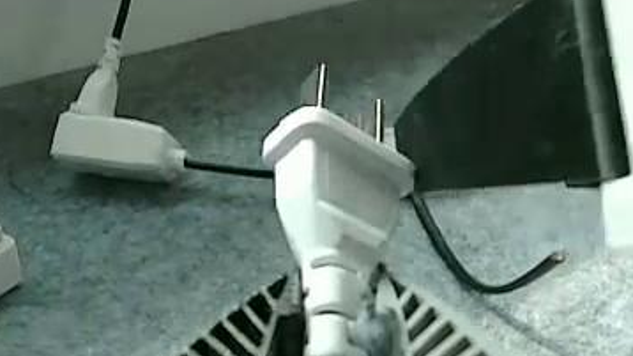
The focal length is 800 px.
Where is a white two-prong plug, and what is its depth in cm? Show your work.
Position in the image: (331, 179)
Endpoints: (285, 232), (399, 207)
Size in pixels = √((399 - 285)² + (232 - 207)²) = 117 px
True size ≈ 1.9 cm
Distance = focal length · true size / size in pixels = 800 · 1.9 / 117 = 13.0 cm
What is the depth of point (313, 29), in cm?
50.8
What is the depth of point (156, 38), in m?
0.47
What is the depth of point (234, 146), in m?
0.39
